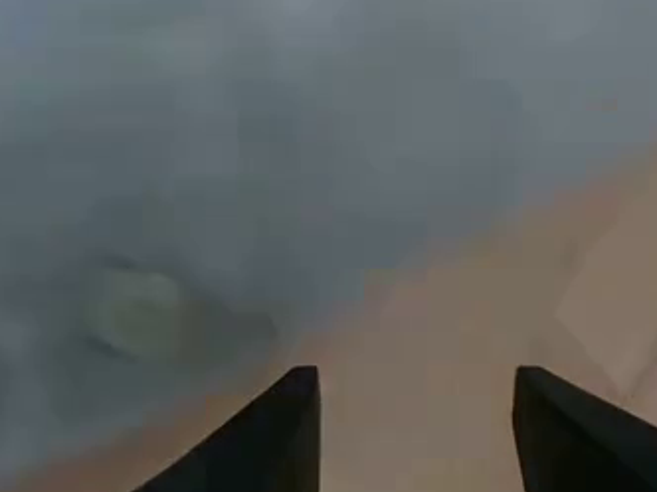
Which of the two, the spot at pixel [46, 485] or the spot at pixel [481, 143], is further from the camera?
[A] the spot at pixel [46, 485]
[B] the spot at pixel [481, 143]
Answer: B
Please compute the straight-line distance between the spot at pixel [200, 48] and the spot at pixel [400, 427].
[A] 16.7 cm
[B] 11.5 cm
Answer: B
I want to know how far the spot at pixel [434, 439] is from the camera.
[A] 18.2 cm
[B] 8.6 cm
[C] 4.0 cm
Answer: A
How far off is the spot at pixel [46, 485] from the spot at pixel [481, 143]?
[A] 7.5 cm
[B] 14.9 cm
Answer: B
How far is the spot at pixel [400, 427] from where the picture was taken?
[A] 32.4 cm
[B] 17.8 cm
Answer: B
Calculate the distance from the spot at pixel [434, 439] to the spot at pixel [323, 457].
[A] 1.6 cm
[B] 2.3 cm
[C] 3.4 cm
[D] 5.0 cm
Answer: C
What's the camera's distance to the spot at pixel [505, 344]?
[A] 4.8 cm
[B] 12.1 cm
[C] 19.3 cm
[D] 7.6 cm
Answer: C
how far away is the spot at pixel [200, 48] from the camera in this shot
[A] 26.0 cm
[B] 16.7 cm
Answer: B
